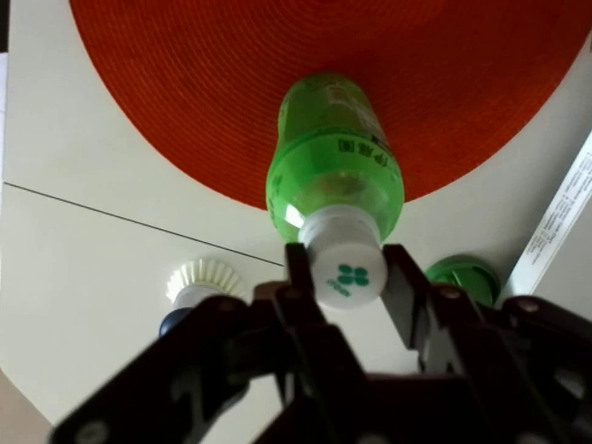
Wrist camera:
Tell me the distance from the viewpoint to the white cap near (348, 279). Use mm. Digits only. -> 166
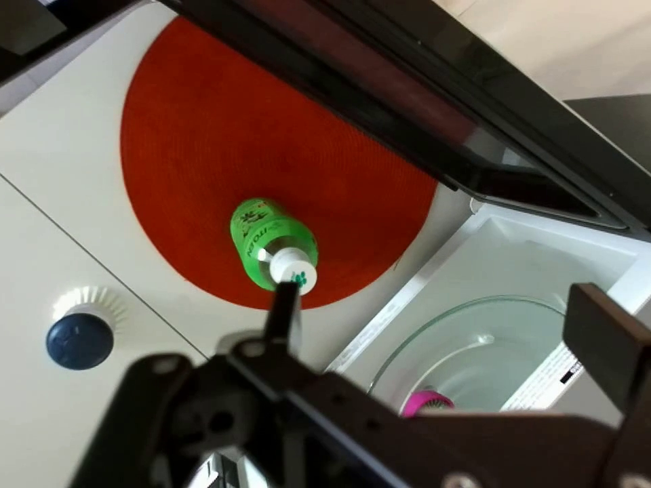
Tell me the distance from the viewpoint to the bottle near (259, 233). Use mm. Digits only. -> 418
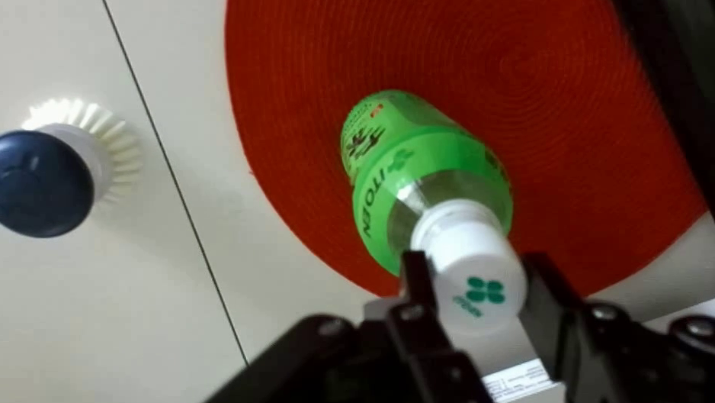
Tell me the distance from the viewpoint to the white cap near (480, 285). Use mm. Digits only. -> 161
